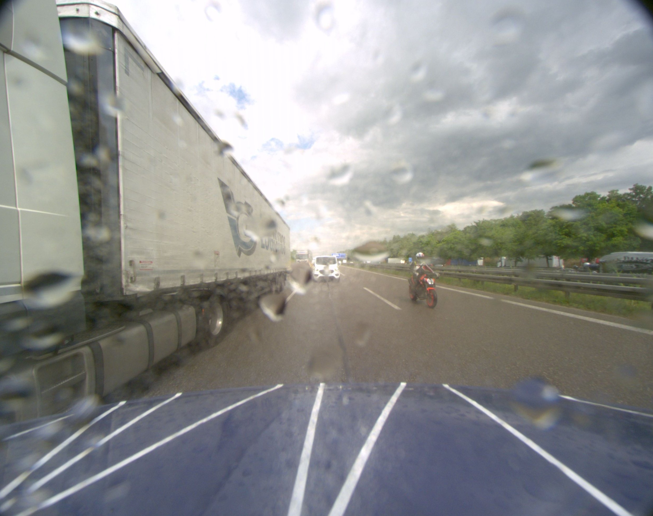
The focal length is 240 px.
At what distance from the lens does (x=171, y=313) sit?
3917 mm

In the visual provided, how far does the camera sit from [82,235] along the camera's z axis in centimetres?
207

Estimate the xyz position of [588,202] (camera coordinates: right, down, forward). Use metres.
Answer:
(38.21, -8.14, 35.88)

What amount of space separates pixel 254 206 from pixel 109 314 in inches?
217

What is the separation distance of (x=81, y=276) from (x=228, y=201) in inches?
135

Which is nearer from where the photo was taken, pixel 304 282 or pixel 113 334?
pixel 113 334

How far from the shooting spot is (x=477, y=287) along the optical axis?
11.5 m

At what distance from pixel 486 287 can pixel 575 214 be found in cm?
3822

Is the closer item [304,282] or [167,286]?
[167,286]

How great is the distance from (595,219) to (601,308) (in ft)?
134

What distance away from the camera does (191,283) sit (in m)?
3.66

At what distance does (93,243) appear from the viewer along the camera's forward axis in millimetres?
2148

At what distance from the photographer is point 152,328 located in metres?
3.02

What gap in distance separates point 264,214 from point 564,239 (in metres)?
44.7

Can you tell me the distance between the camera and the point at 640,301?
18.7 ft

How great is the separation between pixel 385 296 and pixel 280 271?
507 cm

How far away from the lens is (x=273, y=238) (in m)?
10.1

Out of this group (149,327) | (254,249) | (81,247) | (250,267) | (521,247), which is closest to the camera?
(81,247)

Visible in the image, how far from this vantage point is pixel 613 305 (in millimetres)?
6739

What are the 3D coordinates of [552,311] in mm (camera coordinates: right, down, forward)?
(6690, 1590, 7201)

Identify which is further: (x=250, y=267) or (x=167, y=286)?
(x=250, y=267)

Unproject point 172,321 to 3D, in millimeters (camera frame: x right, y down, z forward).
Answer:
(-2233, 907, 3384)

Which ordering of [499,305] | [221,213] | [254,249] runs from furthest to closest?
[499,305] > [254,249] > [221,213]
